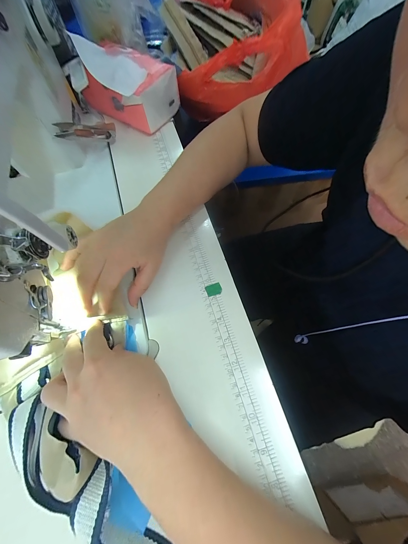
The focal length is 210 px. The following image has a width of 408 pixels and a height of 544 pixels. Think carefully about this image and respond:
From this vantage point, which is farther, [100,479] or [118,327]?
[118,327]

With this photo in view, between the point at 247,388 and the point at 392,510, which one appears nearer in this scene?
the point at 247,388

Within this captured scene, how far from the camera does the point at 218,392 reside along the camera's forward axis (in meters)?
0.221

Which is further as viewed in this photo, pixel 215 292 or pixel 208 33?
pixel 208 33

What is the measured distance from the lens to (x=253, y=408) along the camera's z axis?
21.6cm

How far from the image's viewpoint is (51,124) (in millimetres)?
278

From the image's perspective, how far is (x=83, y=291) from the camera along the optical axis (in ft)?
0.729

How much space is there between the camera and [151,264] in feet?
0.788

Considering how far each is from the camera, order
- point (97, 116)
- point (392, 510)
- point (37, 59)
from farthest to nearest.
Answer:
point (392, 510) → point (97, 116) → point (37, 59)

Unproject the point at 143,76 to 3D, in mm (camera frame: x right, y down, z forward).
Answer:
(-89, -289, 311)

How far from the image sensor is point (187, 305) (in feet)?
0.842

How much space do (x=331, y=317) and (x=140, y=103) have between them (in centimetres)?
40.6

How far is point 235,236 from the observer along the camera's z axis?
0.696m

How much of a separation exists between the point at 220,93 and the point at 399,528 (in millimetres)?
1045

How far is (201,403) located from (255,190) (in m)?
0.525

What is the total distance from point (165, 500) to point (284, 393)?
34.8 centimetres

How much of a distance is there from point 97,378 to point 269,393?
0.169m

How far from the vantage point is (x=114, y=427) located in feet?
0.491

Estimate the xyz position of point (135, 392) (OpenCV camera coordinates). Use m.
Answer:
(-0.052, 0.092, 0.160)

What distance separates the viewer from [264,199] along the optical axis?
1.996 feet

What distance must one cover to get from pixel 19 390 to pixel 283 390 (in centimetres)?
41.6

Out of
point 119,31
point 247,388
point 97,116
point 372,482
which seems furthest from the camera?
point 372,482

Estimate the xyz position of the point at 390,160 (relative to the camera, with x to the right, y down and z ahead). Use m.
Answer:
(0.062, -0.037, 0.070)
